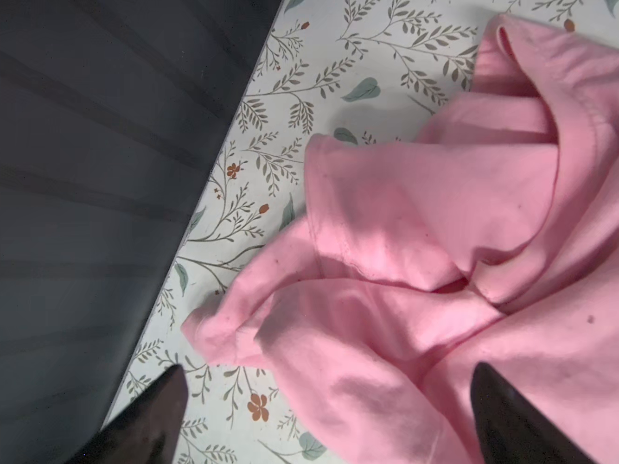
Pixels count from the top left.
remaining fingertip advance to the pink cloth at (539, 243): 8.0cm
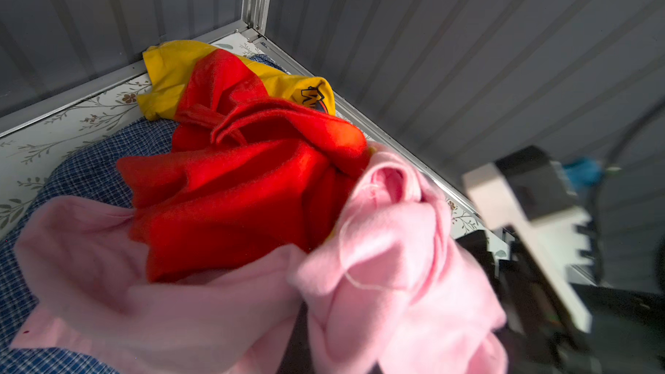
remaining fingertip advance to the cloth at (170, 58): 31.9cm
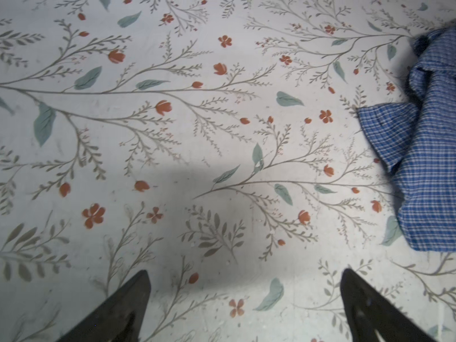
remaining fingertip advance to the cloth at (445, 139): 12.4cm
